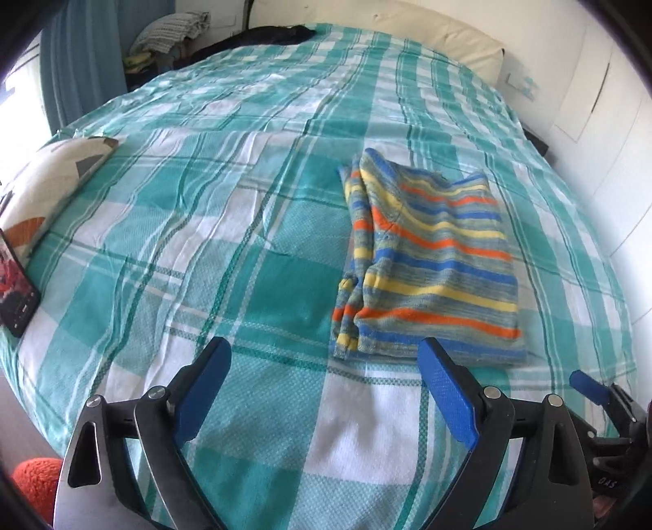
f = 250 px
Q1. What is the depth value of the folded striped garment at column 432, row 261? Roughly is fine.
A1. roughly 21 cm

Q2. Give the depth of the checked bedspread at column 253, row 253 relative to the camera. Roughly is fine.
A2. roughly 21 cm

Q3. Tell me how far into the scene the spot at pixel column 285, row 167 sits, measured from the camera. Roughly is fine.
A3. roughly 29 cm

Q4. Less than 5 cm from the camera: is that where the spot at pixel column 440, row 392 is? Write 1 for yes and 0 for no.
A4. 0

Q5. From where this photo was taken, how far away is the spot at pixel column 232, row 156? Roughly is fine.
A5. roughly 29 cm

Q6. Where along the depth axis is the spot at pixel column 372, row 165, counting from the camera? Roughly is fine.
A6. roughly 26 cm

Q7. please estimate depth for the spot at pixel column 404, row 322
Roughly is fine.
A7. roughly 19 cm

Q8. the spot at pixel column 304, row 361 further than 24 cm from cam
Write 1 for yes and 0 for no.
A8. 0

